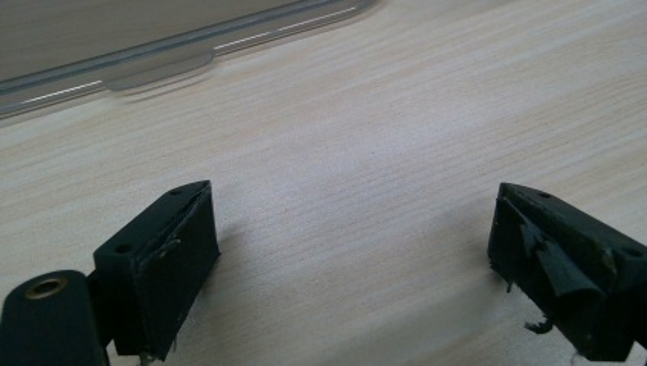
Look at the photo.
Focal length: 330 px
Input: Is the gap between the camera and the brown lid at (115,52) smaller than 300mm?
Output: Yes
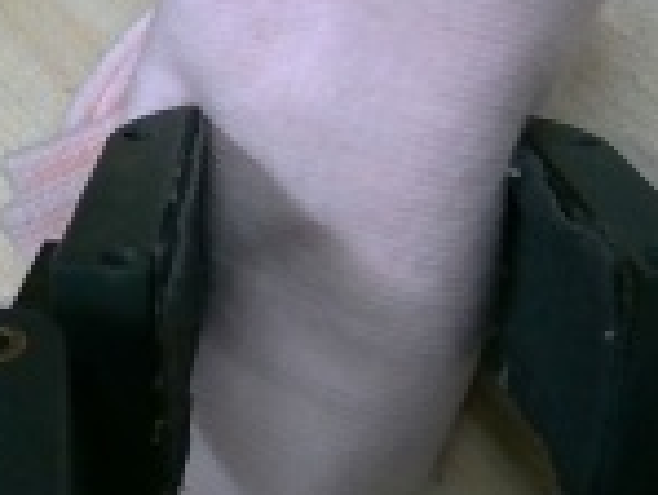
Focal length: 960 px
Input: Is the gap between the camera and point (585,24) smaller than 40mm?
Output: No
